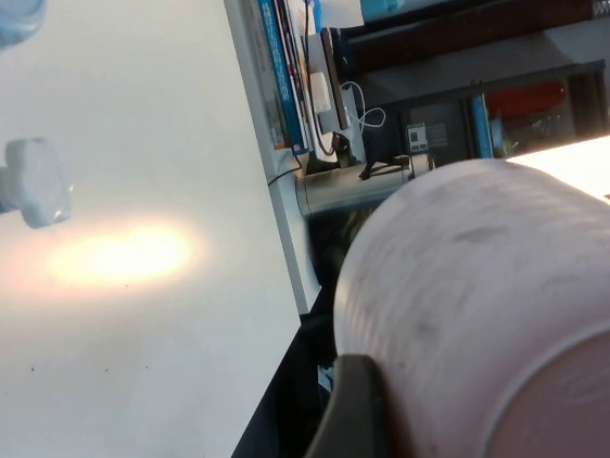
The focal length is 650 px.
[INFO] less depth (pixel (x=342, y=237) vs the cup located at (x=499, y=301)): The cup located at (x=499, y=301)
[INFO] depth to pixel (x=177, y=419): 57.1 centimeters
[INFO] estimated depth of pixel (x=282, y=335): 92.2 centimeters
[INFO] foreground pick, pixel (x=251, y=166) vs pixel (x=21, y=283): Pixel (x=21, y=283)
